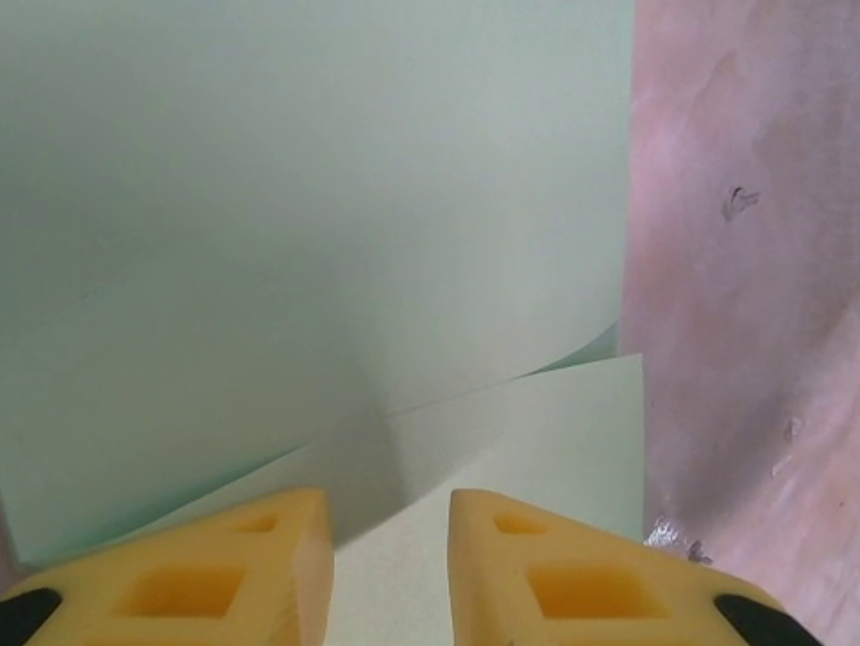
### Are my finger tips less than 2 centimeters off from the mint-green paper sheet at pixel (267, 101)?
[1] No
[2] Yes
1

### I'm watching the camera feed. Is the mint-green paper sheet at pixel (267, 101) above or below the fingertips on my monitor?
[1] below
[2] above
2

